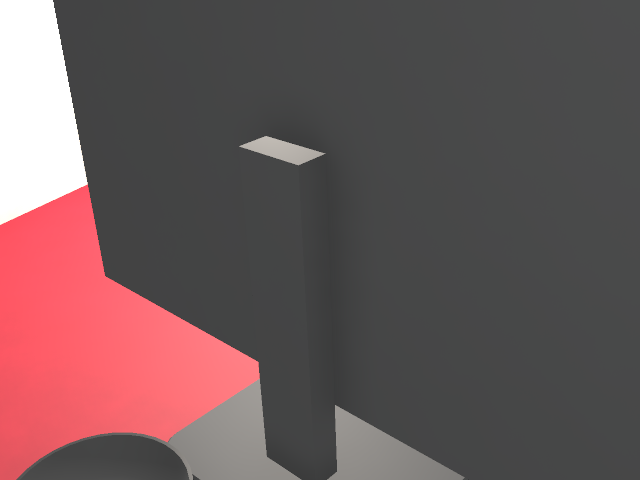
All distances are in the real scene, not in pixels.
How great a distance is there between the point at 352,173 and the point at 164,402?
344 mm

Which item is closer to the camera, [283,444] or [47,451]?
[283,444]

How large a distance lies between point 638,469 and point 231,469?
0.325 meters

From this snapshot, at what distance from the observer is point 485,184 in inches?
16.62

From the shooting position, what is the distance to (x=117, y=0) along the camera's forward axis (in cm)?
59.5

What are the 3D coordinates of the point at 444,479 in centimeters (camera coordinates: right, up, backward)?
(9.7, -18.7, -60.9)

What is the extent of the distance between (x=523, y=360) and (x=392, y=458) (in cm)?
22.0

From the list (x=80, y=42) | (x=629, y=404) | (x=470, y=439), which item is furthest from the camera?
(x=80, y=42)

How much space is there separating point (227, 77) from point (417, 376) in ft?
0.792

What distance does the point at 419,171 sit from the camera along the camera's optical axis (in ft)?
1.479

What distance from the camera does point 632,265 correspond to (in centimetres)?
38.0

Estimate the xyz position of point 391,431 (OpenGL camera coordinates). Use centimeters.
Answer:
(5.1, -13.7, -55.7)

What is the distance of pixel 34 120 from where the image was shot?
108.8 cm

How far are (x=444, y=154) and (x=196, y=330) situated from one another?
1.519 feet

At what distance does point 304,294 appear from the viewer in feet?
1.720

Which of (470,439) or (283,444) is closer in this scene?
(470,439)

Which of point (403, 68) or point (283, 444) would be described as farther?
point (283, 444)

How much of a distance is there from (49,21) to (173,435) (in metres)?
0.668

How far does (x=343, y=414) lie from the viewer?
2.237ft

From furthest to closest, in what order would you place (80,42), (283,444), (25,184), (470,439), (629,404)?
(25,184) → (80,42) → (283,444) → (470,439) → (629,404)

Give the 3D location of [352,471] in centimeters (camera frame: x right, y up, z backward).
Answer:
(2.6, -18.4, -62.0)

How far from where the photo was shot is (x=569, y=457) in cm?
45.2

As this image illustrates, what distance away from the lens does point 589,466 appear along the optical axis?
444 millimetres
